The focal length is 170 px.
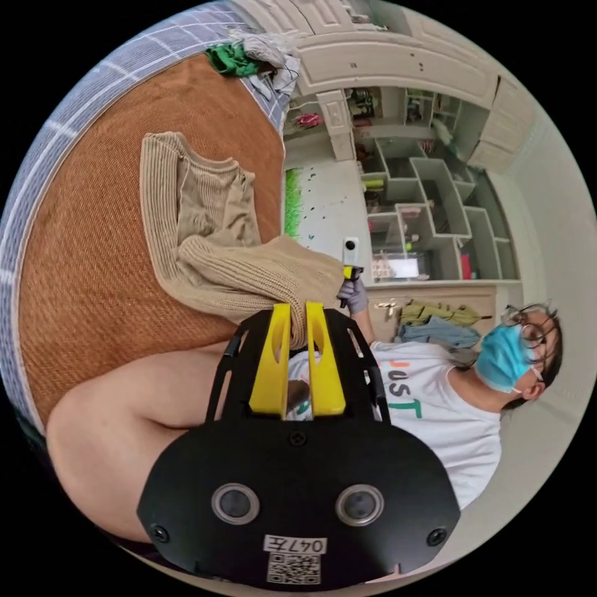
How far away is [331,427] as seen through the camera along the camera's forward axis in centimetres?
5.0

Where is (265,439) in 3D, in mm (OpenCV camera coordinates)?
(-11, 44, 46)

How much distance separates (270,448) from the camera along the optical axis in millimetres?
44

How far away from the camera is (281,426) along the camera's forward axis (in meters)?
0.050

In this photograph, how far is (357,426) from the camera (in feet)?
0.162

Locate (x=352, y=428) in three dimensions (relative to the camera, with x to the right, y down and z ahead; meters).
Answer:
(0.018, 0.042, 0.049)

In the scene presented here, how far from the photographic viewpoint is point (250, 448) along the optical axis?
43mm

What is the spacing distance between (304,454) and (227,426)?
0.090 feet

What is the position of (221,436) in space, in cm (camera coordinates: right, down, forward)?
(-2.6, 4.4, 4.6)

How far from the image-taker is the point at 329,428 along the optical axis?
5.0cm

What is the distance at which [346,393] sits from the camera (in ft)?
0.221

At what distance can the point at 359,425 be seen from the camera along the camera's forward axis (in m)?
0.050

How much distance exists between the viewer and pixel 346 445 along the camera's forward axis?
0.044m
